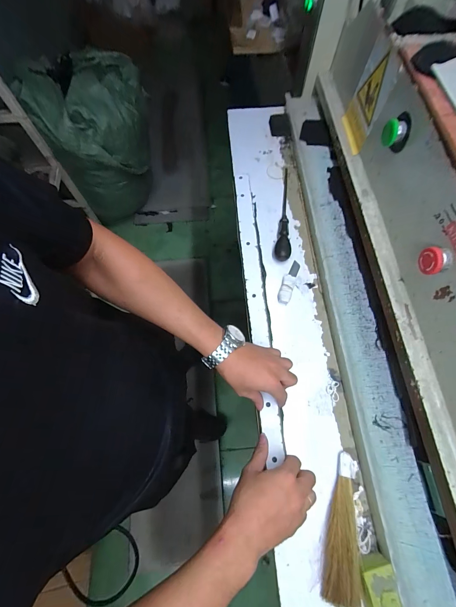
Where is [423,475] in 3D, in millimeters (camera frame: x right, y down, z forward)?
(307, 269, 406)

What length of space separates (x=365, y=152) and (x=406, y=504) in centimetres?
64.3

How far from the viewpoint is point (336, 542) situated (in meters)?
0.38

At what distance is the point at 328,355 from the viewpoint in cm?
51.1

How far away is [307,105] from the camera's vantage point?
0.72 meters

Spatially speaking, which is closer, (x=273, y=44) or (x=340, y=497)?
(x=340, y=497)

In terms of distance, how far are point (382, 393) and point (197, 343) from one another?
335mm

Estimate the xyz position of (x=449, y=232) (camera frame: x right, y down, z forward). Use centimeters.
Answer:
(30.7, -9.8, 36.6)

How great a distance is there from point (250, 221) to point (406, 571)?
65.4 centimetres

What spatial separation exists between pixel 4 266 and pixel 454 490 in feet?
1.85

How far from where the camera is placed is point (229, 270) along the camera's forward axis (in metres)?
1.82

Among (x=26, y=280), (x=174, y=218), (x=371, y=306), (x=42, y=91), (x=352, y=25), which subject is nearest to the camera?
(x=26, y=280)

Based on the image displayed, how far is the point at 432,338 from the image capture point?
0.40 metres

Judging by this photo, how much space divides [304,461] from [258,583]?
1253 millimetres

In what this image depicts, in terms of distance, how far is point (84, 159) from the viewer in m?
1.23

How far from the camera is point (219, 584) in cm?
27.6

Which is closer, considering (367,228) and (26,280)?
(26,280)

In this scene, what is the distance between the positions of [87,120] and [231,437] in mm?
1621

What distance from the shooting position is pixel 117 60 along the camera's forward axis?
47.78 inches

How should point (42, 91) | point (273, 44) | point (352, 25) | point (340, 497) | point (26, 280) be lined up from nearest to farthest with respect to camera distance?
point (26, 280), point (340, 497), point (352, 25), point (273, 44), point (42, 91)

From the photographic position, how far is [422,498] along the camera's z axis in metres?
0.40

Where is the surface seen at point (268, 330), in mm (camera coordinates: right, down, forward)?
(79, 54, 514)

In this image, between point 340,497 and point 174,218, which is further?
point 174,218
